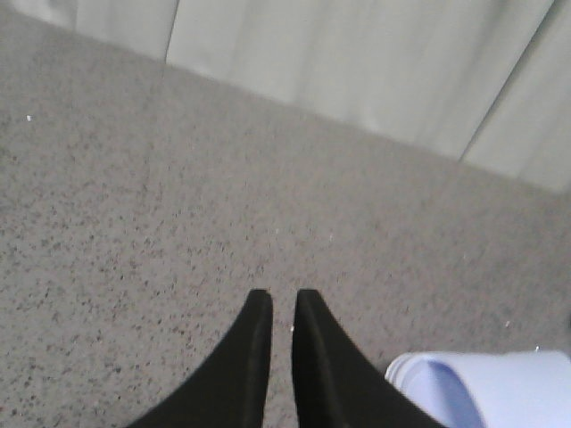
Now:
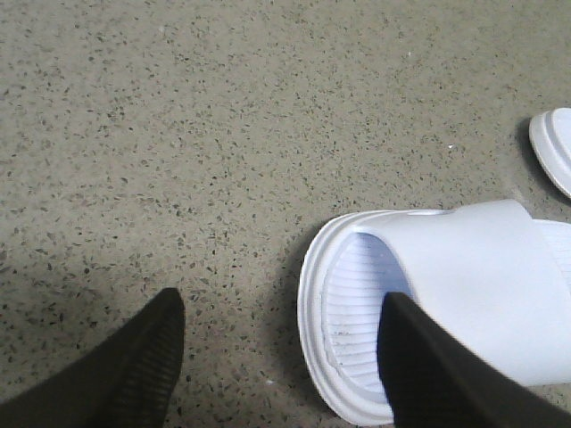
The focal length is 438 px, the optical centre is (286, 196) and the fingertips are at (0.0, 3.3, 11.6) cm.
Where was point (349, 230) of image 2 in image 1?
[417, 359]
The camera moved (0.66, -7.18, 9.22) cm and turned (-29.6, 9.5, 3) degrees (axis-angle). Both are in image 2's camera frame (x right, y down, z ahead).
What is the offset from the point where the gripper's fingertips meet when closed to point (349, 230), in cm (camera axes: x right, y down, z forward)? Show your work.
Match in image 1: (417, 359)
Lens distortion: small
Without the rotation = (417, 359) rotated by (29.6, -9.5, -3) degrees = (337, 119)
Shift in y = 119 - 230 = -111 px
Pixels from centre = 119 - 196 = -77 px
Depth = (focal length × move down - pixels from centre × move ahead) / shift = (438 × (-7.18) - (-77) × 9.22) / (-111) = (-3144.84 - (-709.94)) / (-111) = -2434.9 / (-111) = 21.9 cm
Right of the camera = (x - centre x) × depth / focal length = (349 - 286) × 21.9 / 438 = 3.1 cm
Down from the camera = (y - centre y) × depth / focal length = (230 - 196) × 21.9 / 438 = 1.7 cm
From the fingertips = (right, down, depth) - fingertips = (3.1, 1.7, 21.9) - (0.0, 3.3, 11.6) = (3.1, -1.6, 10.3) cm
Would the fingertips close on that exact spot? no
